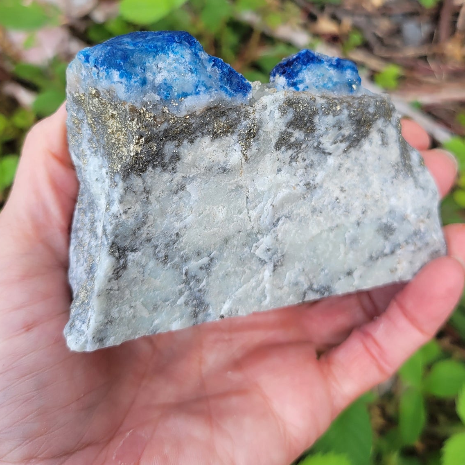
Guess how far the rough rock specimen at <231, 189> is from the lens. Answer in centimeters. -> 20.6 centimeters
